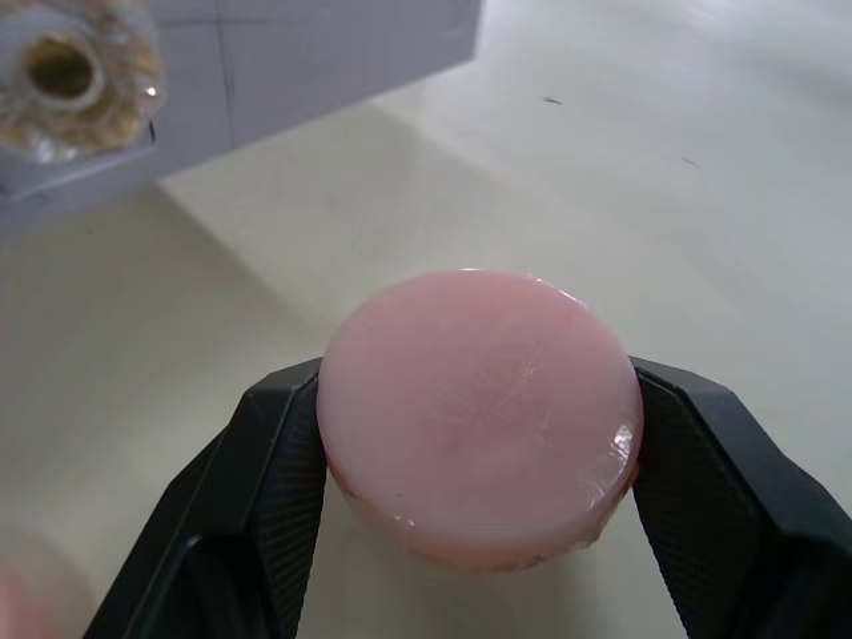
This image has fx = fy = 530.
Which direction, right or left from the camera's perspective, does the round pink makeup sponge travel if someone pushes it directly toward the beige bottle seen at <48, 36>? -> Left
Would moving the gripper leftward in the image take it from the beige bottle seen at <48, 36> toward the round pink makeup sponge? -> No
